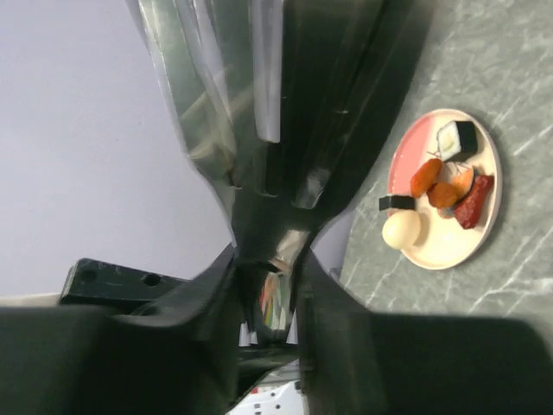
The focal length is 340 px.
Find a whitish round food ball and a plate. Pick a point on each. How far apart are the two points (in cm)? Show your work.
Whitish round food ball: at (402, 226), depth: about 46.0 cm
Plate: at (444, 244), depth: about 43.0 cm
Offset in the image plane: about 4.8 cm
Depth offset = 46.0 - 43.0 = 3.0 cm
Total distance = sqrt(offset in the image plane^2 + depth offset^2) = sqrt(4.8^2 + 3.0^2) = 5.7 cm
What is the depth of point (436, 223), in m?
0.444
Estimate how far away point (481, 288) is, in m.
0.380
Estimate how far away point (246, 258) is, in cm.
11.1
